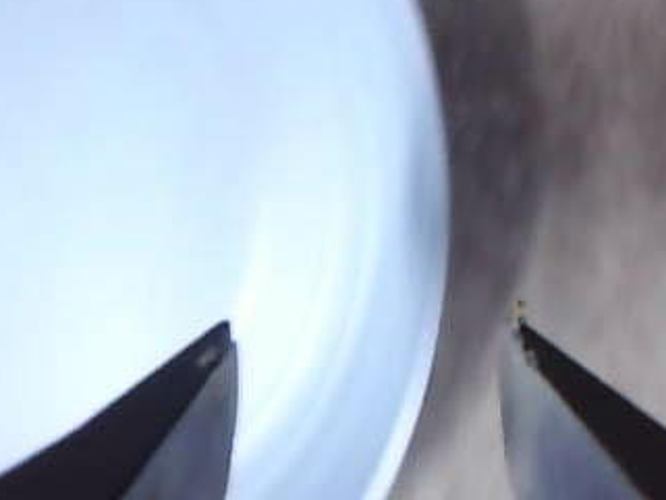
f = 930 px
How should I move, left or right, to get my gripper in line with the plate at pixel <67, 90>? left
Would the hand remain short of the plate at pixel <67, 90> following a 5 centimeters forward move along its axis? yes
